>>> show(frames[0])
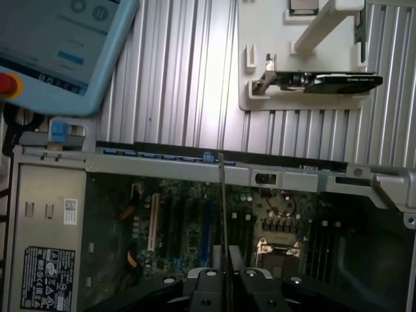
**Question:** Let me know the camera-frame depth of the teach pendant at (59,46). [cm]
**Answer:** 38cm.

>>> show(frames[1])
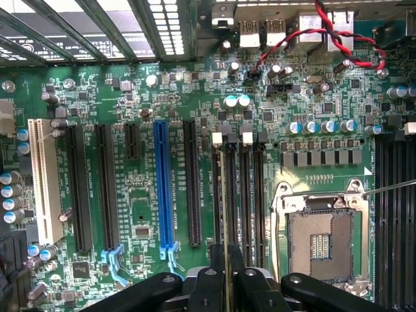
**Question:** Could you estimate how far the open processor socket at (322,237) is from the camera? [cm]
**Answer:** 19cm.

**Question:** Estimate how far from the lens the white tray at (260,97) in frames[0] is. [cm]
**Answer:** 37cm.

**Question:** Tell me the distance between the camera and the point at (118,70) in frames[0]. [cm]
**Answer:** 41cm.

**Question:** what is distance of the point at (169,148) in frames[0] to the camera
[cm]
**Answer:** 40cm.

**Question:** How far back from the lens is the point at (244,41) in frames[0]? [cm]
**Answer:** 40cm.

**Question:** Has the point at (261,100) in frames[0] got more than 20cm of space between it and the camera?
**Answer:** Yes.

